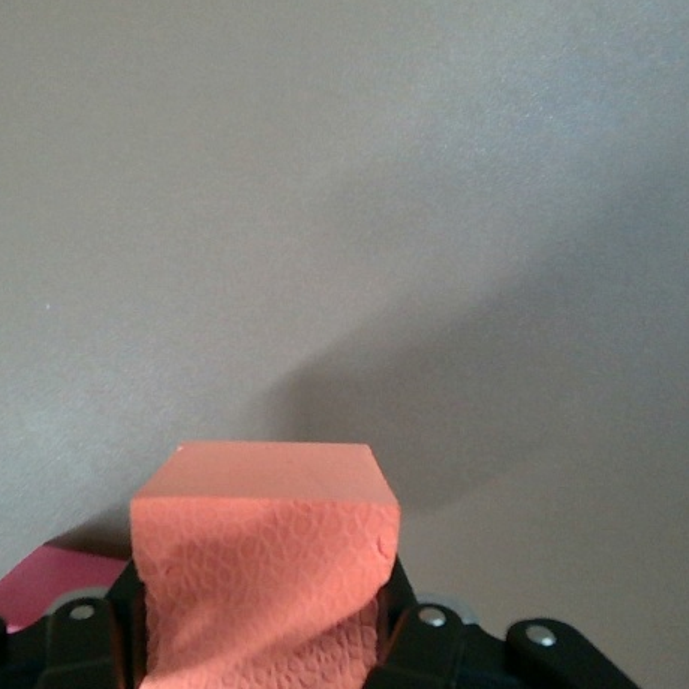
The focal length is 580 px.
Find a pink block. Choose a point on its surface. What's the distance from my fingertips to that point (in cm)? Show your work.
Where the fingertips would meet: pixel (269, 579), depth ≈ 16.4 cm
Pink block: pixel (265, 541), depth ≈ 12.7 cm
Ahead = object depth - fingertip depth = 12.7 - 16.4 = -3.7 cm
Right of the fingertips ≈ 0.2 cm
Down from the fingertips ≈ -2.3 cm
Distance = √(ahead² + right² + down²) = √((-3.7)² + 0.2² + (-2.3)²) = 4.4 cm
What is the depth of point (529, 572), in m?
0.244
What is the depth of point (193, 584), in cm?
12.7
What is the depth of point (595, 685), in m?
0.093
